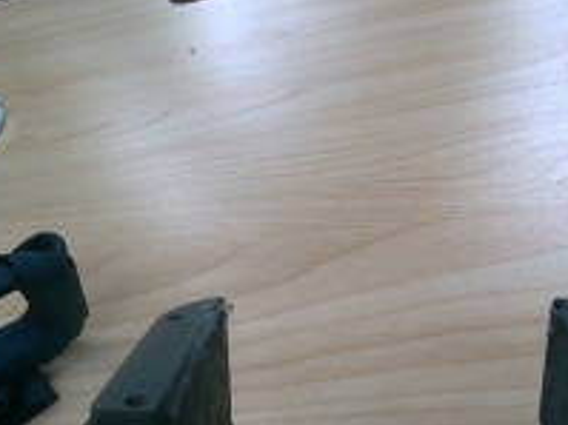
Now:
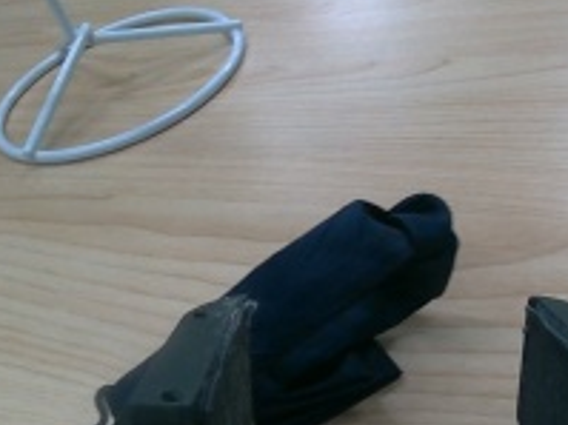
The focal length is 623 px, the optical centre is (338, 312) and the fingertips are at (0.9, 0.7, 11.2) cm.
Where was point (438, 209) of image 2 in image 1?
[56, 246]
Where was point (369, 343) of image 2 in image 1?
[30, 373]
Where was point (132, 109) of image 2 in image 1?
out of view
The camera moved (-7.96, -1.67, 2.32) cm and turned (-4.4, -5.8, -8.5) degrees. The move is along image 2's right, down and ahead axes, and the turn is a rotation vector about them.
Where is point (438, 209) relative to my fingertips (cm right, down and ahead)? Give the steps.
Match in image 1: (56, 246)
Lens distortion: small
Corrected for the turn = (56, 246) rotated by (4.4, 5.8, 8.5) degrees = (141, 165)
Shift in x = 141 - 438 = -297 px
Pixels from centre = 141 - 338 = -197 px
Depth = (focal length * move right - pixels from centre * move ahead) / shift = (623 * (-7.96) - (-197) * 2.32) / (-297) = (-4959.08 - (-457.04)) / (-297) = -4502.04 / (-297) = 15.2 cm
Right of the camera = (x - centre x) * depth / focal length = (438 - 338) * 15.2 / 623 = 2.4 cm
Down from the camera = (y - centre y) * depth / focal length = (209 - 312) * 15.2 / 623 = -2.5 cm
From the fingertips = (right, down, depth) - fingertips = (2.4, -2.5, 15.2) - (0.9, 0.7, 11.2) = (1.5, -3.2, 4.0) cm
Is that point where the fingertips would close? no
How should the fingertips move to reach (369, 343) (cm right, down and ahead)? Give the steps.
Match in image 1: (30, 373)
Lens distortion: small
Corrected for the turn = (30, 373) rotated by (4.4, 5.8, 8.5) degrees = (103, 284)
Shift in x = 103 - 369 = -266 px
Pixels from centre = 103 - 338 = -235 px
Depth = (focal length * move right - pixels from centre * move ahead) / shift = (623 * (-7.96) - (-235) * 2.32) / (-266) = (-4959.08 - (-545.2)) / (-266) = -4413.88 / (-266) = 16.6 cm
Right of the camera = (x - centre x) * depth / focal length = (369 - 338) * 16.6 / 623 = 0.8 cm
Down from the camera = (y - centre y) * depth / focal length = (343 - 312) * 16.6 / 623 = 0.8 cm
From the fingertips = (right, down, depth) - fingertips = (0.8, 0.8, 16.6) - (0.9, 0.7, 11.2) = (-0.1, 0.1, 5.4) cm
Is that point where the fingertips would close? no
